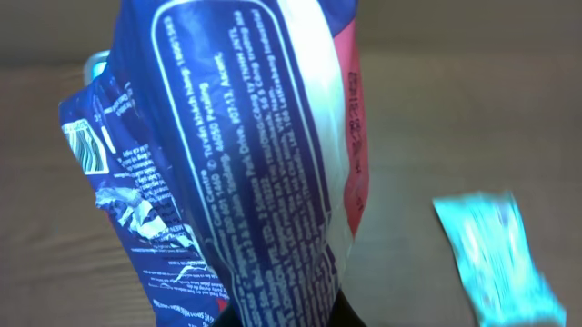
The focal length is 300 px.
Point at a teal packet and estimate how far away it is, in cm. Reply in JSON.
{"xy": [514, 300], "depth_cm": 29.0}
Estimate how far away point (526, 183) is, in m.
0.325
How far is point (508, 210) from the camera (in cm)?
31.2
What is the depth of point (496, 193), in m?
0.325
